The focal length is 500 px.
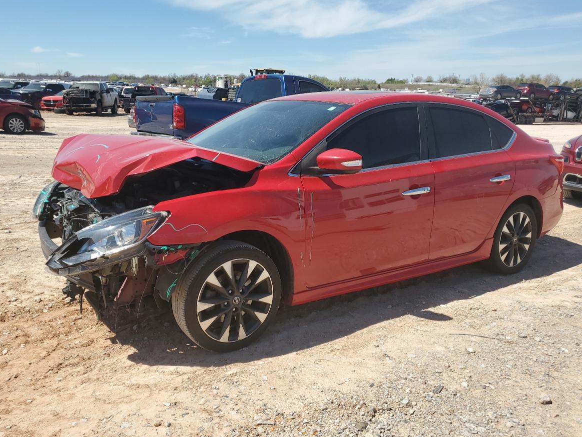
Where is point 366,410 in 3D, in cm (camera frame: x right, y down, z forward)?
(45, 114, 297)

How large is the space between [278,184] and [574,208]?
713cm

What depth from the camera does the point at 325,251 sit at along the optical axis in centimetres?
383

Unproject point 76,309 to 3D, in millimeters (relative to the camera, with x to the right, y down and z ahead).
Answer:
(-1804, 764, 4244)

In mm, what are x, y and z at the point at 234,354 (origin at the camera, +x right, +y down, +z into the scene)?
(-402, 966, 3583)

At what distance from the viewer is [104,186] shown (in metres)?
3.44

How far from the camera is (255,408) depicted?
2.96 m

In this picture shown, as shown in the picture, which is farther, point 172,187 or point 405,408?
point 172,187

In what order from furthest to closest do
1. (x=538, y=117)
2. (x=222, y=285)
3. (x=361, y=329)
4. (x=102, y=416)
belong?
1. (x=538, y=117)
2. (x=361, y=329)
3. (x=222, y=285)
4. (x=102, y=416)

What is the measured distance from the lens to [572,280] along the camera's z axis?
208 inches

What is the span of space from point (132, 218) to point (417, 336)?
7.57ft

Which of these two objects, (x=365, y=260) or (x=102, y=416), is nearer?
(x=102, y=416)

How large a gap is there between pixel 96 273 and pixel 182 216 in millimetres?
672

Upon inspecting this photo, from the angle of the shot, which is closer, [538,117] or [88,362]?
[88,362]

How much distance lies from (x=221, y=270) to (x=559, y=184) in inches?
164

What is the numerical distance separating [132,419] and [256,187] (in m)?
1.66

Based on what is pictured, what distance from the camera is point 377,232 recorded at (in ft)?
13.3

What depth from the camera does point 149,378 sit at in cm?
328

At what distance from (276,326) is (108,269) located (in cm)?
144

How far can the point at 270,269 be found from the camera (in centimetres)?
360

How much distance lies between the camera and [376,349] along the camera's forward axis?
12.2 feet

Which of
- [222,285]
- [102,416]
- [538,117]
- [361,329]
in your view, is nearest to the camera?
[102,416]

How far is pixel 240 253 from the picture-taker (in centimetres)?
343
